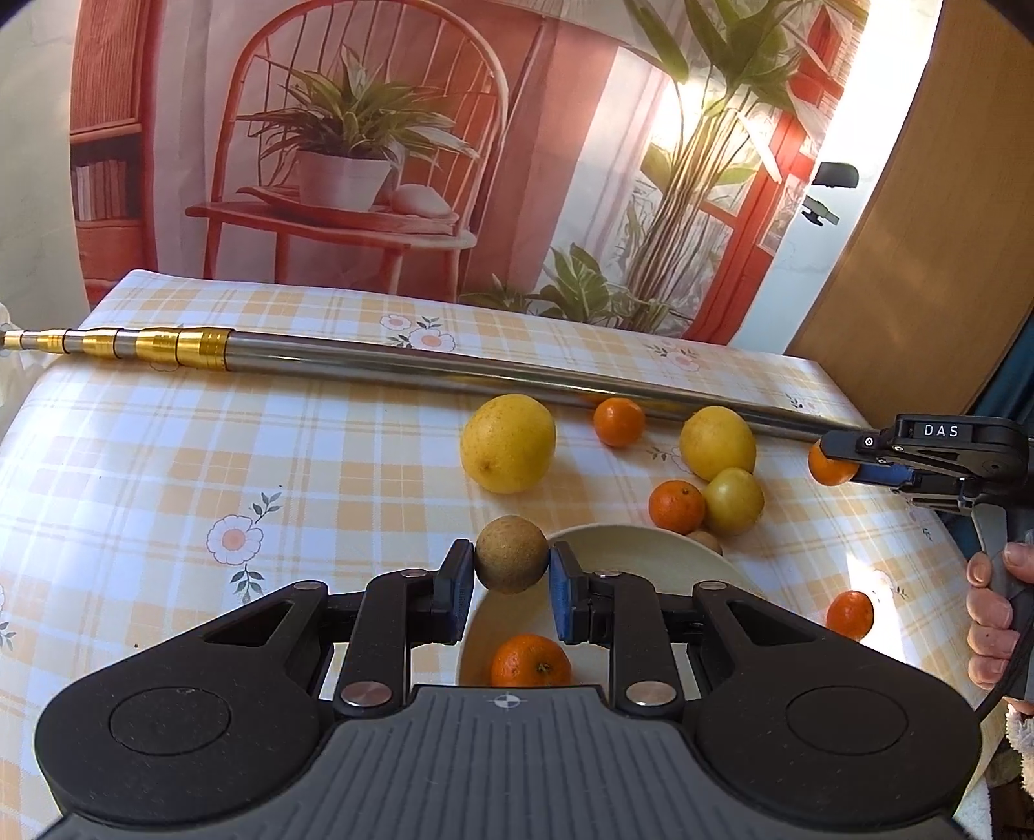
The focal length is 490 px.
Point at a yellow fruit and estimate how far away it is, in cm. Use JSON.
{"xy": [716, 441], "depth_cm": 32.2}
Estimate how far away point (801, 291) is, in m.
1.065
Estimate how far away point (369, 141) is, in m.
0.557
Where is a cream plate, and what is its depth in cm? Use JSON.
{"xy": [665, 558], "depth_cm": 26.5}
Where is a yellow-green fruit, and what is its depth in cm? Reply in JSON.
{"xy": [508, 441], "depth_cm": 26.2}
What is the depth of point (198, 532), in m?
0.214
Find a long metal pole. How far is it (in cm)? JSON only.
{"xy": [206, 348], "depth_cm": 28.4}
